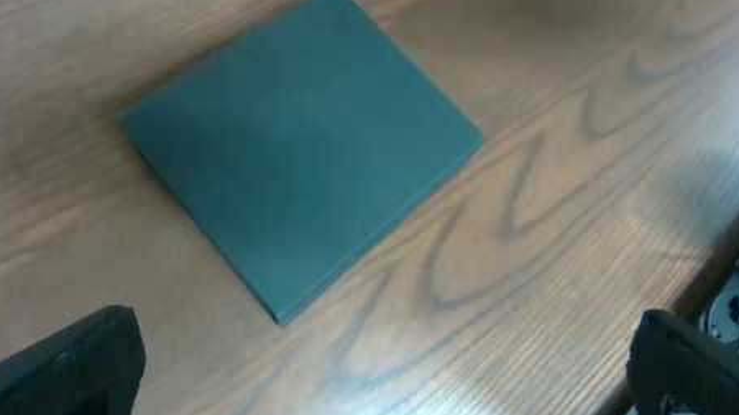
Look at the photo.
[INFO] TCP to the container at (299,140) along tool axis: 28 cm
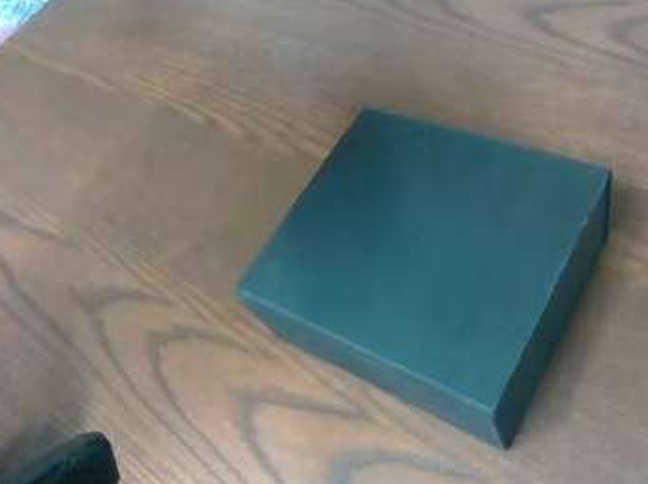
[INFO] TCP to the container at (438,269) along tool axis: 28 cm
